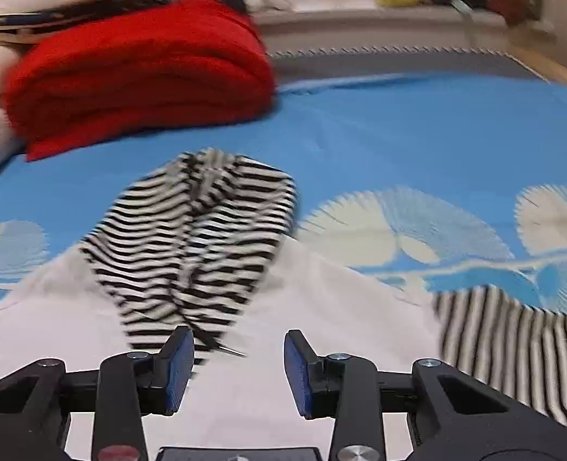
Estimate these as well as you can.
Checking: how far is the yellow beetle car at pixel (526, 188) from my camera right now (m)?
I don't see any yellow beetle car in this image.
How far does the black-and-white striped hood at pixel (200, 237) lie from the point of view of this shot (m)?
0.470 meters.
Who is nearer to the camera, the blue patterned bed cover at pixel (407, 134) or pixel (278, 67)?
The blue patterned bed cover at pixel (407, 134).
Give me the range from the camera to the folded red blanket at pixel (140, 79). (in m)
0.694 meters.
